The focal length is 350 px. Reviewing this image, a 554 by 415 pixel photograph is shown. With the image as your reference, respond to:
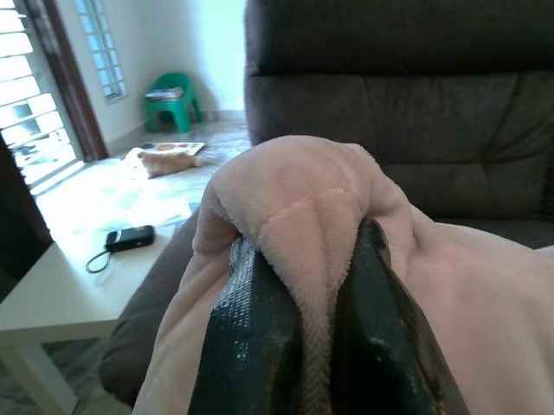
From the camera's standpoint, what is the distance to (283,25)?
78.0cm

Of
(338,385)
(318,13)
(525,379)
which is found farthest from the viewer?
(318,13)

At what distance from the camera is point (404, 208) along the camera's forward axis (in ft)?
0.399

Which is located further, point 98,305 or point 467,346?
point 98,305

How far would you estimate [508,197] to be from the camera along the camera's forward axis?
80.1 cm

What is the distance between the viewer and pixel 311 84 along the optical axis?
81.5 cm

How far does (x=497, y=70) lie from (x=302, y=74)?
43.3 cm

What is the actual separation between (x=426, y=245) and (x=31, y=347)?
99.7 cm

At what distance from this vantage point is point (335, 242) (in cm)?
6.4

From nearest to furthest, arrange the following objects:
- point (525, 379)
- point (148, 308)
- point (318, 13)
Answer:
point (525, 379)
point (148, 308)
point (318, 13)

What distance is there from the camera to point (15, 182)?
92.0 cm

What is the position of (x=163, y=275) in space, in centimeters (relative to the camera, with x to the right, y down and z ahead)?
(-15.5, 9.1, 46.2)

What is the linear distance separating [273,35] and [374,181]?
2.577 ft

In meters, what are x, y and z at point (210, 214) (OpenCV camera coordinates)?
(-0.020, 0.002, 0.099)

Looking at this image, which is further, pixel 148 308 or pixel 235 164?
pixel 148 308

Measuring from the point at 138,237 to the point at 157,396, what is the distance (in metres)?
0.932

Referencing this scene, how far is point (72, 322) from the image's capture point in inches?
29.41

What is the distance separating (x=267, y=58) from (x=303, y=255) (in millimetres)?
838

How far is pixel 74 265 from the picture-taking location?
0.903 m

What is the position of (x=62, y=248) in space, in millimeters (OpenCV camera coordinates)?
(-612, 118, 981)

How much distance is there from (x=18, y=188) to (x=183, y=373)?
3.532 feet

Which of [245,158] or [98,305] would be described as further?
[98,305]

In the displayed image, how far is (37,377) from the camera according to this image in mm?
842
